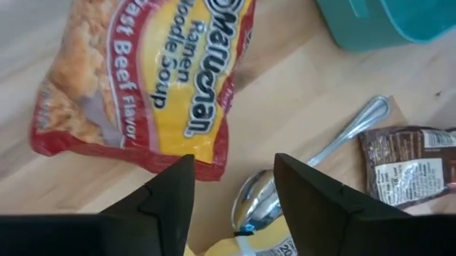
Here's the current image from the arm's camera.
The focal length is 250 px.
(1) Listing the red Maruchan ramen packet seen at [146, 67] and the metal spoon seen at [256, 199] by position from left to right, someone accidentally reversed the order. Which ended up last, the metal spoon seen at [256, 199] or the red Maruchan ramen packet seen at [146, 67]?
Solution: The red Maruchan ramen packet.
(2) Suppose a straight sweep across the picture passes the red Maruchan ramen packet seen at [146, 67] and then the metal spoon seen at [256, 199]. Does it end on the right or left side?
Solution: Right.
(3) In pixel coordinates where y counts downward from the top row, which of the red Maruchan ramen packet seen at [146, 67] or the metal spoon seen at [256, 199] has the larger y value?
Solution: The metal spoon.
